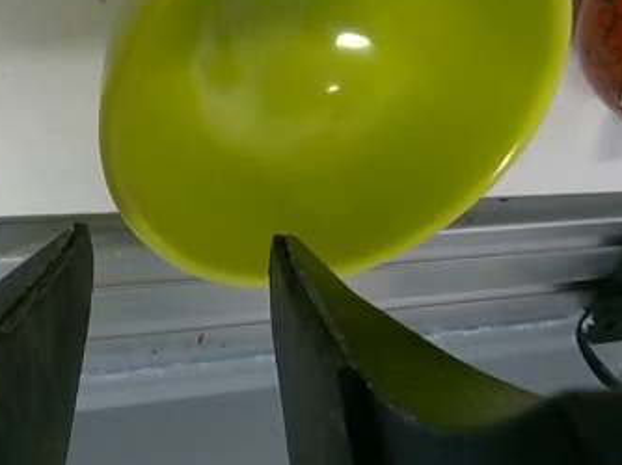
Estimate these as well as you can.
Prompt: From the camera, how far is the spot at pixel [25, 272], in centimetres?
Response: ~11.4 cm

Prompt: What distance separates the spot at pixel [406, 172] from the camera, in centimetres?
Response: ~20.9 cm

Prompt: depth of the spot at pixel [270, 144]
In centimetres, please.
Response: ~21.3 cm

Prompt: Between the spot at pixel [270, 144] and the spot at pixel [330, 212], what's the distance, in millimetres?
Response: ~26 mm

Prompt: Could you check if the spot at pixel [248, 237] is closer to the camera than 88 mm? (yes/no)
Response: No

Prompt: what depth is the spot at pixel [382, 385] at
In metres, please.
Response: ~0.076 m

